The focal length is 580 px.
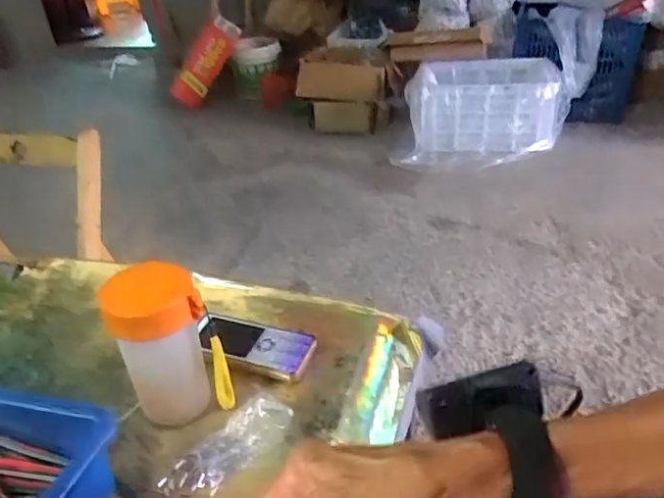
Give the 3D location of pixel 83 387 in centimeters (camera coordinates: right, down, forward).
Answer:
(-23.4, 13.1, 54.5)

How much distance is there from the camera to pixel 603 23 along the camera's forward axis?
7.182 feet

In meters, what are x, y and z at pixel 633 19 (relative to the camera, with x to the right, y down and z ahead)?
(1.144, -0.874, 2.235)

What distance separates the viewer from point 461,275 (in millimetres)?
1577

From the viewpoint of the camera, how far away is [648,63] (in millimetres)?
2377

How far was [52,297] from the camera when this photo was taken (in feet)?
2.165

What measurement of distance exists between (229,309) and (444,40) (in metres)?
1.860

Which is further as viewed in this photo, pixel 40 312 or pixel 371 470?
pixel 40 312

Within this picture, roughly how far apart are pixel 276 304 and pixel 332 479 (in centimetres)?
35.8

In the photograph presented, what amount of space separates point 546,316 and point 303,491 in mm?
1240

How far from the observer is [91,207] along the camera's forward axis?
3.754ft

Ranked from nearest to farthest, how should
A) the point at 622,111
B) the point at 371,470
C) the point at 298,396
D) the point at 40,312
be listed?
the point at 371,470
the point at 298,396
the point at 40,312
the point at 622,111

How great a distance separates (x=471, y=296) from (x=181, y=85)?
1902 mm

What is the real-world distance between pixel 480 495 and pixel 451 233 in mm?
1490

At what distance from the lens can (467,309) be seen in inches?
57.14

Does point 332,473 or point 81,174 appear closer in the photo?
point 332,473

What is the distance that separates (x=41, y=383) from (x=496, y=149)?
189.8 centimetres

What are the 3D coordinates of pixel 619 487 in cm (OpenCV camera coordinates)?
(14.3, 11.9, 29.4)

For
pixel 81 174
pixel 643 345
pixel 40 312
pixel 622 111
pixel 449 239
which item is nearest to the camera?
pixel 40 312

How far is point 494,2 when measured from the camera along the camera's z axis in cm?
247.9

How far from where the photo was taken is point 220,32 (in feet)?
7.920

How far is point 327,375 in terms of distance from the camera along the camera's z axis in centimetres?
54.0

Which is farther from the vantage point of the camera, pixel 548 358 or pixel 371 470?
pixel 548 358
